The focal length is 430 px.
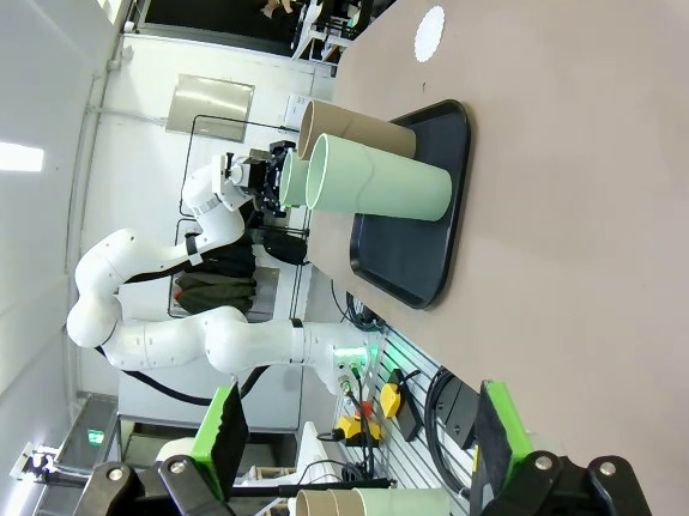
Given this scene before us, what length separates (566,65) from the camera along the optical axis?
1.083 feet

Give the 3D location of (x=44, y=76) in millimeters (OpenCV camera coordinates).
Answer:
(-2240, -1386, 2508)

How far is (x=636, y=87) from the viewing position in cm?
25.6

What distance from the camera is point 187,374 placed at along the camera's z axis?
428.4 centimetres

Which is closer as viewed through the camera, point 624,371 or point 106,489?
point 106,489

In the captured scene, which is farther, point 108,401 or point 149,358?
point 108,401

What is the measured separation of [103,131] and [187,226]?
138.9cm

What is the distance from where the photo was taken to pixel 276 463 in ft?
15.058

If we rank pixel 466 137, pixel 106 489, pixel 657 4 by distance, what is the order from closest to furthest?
1. pixel 106 489
2. pixel 657 4
3. pixel 466 137

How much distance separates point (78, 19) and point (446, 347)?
3.948m

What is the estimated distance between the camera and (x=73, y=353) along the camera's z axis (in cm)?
394.7

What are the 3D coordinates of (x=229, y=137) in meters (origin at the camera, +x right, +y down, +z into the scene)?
(-1.187, -1.255, 4.283)

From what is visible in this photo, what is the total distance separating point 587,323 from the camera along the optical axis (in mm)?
291

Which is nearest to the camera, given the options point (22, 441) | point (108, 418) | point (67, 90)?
point (22, 441)

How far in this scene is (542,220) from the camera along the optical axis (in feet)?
1.163

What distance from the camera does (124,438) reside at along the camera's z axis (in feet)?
13.533

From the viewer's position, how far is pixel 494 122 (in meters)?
0.435

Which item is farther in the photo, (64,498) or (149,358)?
(64,498)

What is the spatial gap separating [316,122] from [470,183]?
0.708ft

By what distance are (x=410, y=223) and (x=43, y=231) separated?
11.552ft

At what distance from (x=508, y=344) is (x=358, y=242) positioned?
1.465 feet

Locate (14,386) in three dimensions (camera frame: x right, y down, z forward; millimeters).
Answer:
(-2510, 946, 2524)

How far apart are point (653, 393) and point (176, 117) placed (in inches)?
181.61
